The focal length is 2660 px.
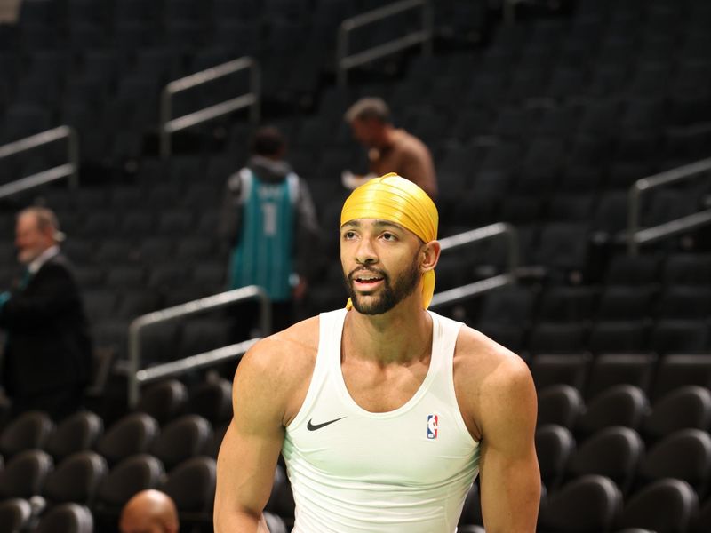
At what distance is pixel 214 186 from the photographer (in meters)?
21.5

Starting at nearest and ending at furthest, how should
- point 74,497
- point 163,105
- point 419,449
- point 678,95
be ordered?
point 419,449, point 74,497, point 678,95, point 163,105

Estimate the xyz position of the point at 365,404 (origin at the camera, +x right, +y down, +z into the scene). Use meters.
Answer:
(0.02, 0.25, 4.85)

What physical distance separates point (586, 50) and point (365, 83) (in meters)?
3.19

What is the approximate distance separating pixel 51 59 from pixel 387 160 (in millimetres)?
14010

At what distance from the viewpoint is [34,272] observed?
1326 cm

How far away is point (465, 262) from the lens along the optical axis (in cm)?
1665

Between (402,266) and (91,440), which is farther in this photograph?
(91,440)

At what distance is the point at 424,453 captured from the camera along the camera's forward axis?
187 inches

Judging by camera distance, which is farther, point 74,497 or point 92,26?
point 92,26

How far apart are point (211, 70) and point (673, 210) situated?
329 inches

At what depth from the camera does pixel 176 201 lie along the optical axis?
70.4 feet

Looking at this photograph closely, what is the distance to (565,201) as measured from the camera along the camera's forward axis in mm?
18116

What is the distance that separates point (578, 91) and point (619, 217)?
12.9 ft

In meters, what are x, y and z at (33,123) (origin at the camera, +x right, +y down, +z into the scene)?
(-2.94, -1.30, 24.25)

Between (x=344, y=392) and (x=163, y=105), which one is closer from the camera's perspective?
(x=344, y=392)

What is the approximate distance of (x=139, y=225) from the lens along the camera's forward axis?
20836 mm

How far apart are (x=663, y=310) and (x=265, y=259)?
2238 millimetres

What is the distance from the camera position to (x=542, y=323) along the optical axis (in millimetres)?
15050

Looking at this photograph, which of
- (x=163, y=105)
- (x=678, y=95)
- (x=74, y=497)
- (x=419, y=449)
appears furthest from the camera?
(x=163, y=105)

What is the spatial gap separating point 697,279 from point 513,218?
3.26m

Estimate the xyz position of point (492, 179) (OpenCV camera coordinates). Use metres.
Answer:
(0.99, -0.63, 19.26)

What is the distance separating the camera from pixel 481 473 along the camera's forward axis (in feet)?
15.9
